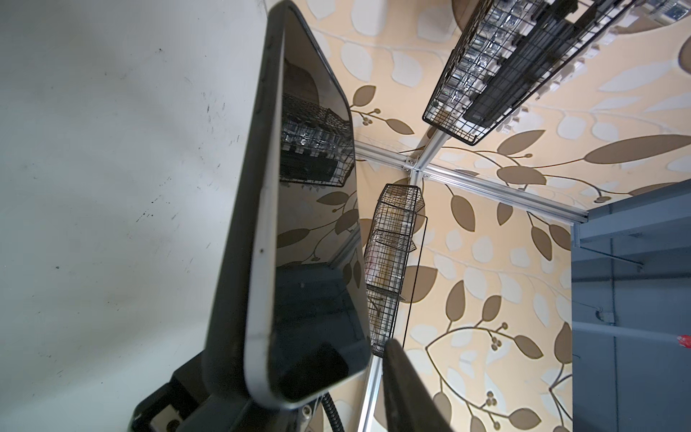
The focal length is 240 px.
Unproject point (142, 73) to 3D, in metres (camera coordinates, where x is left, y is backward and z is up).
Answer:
(0.205, -0.244, 0.136)

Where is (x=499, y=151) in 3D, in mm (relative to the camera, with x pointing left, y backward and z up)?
(-401, -623, 157)

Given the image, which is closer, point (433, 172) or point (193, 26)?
point (193, 26)

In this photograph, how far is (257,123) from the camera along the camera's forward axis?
72 mm

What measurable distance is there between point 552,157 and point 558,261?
332 mm

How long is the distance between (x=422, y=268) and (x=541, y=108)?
1.442ft

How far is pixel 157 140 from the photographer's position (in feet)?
0.93

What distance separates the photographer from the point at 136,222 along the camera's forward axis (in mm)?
286

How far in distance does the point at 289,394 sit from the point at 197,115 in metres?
0.38

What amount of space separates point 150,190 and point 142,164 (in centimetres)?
3.3

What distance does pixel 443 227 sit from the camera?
73.4 cm

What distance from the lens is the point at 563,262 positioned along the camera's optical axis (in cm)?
73.5

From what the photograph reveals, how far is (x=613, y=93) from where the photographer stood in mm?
420

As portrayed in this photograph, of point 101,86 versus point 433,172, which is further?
point 433,172

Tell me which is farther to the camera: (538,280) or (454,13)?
(538,280)

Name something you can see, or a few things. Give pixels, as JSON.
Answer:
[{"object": "black phone case", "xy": [239, 224]}]

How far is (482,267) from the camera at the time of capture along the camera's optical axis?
71.0 cm

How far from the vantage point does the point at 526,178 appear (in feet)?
2.26
